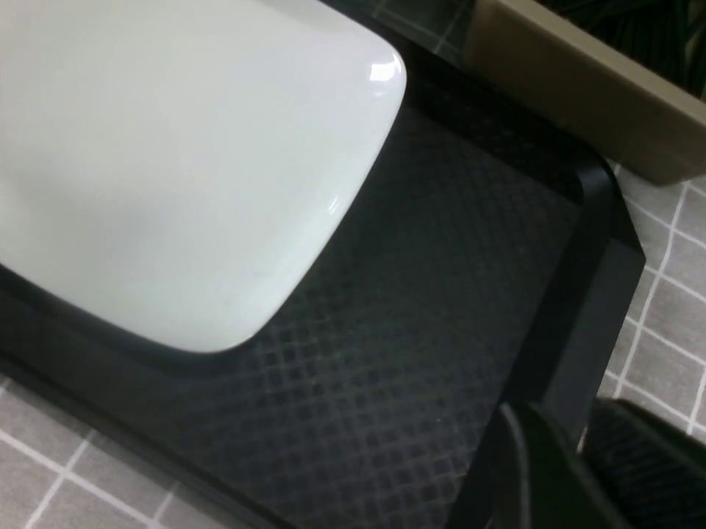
Find the distance between the spot at pixel column 281, row 453 and the camera. Give it in m.

Estimated at 0.341 meters.

How far is the spot at pixel column 268, row 112 from where the picture was taken in m?

Around 0.404 meters.

Quick one: the spot at pixel column 409, row 57 nearer the lens than the spot at pixel column 198, row 398? Yes or no?

no

Tell me the distance from the viewpoint to the spot at pixel column 532, row 114. Give it in m.

Its depth is about 0.444 meters.

distance camera the spot at pixel column 521, row 358
Give it in m.

Depth: 0.391 meters.

Find the depth of the spot at pixel column 412, row 138. Give it in m.

Estimated at 0.429 meters.

